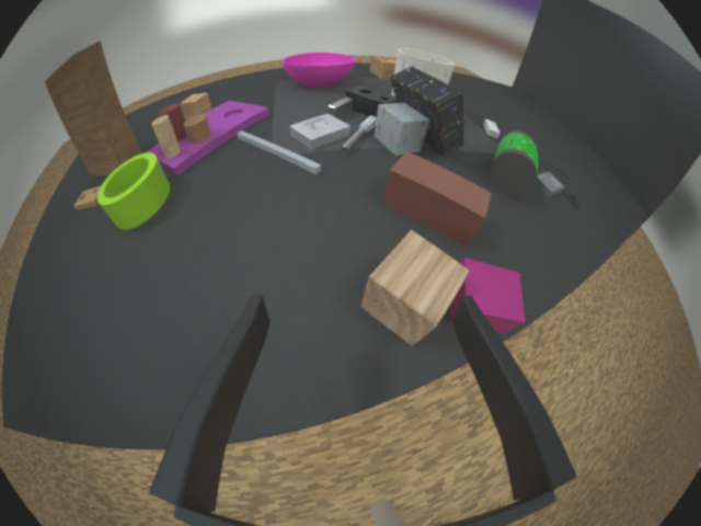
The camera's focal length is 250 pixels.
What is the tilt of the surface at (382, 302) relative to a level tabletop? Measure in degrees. 90
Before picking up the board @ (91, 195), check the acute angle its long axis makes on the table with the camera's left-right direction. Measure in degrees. 3
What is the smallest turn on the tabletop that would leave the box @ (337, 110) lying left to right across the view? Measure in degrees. 58
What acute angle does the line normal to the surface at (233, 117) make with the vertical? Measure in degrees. 6
